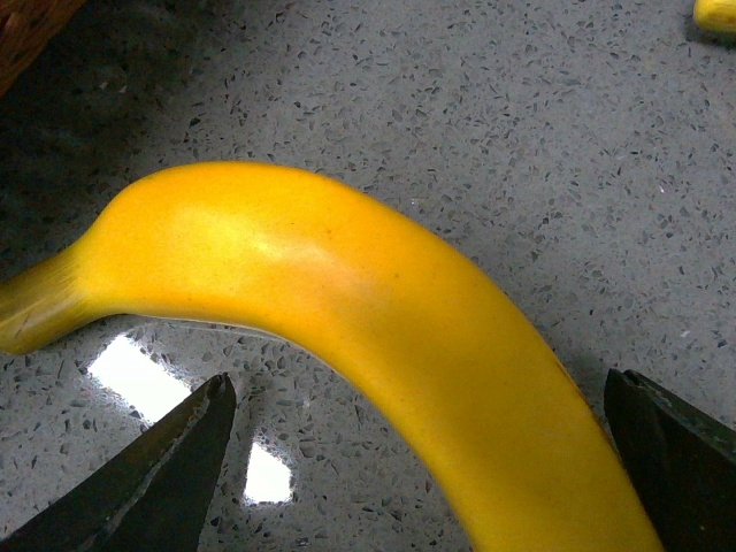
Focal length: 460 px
| the basket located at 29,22 offset left or right of the jaws (cm) | 9.1 to the left |
| gripper line to the basket, vertical (wrist cam) (cm) | 6.9 up |
| the banana located at 282,252 lateral side vs the fingertips | left |
| EE-frame vertical error the banana located at 282,252 (cm) | 3.3 up |
